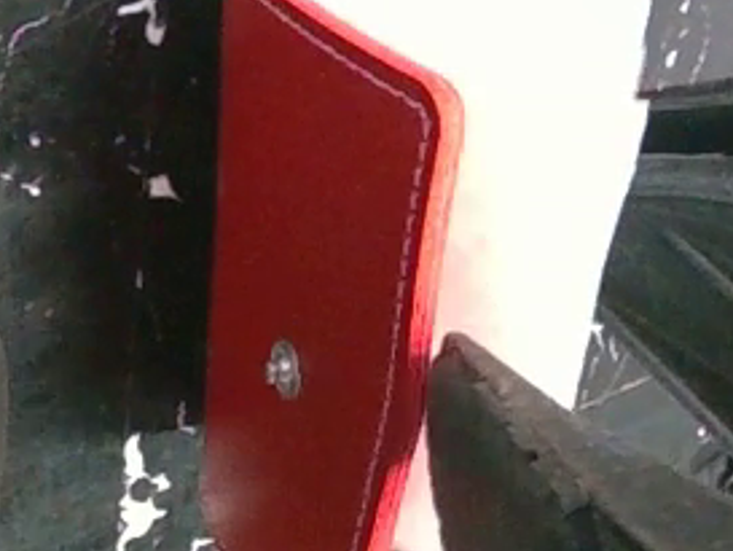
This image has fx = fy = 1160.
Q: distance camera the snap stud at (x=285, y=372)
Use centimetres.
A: 17.8 cm from the camera.
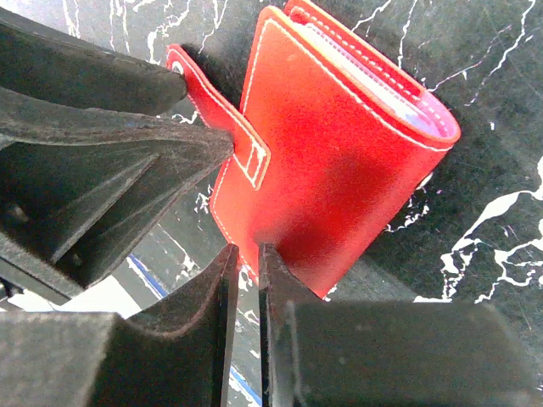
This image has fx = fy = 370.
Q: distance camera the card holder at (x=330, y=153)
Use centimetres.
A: 11.7 cm from the camera.
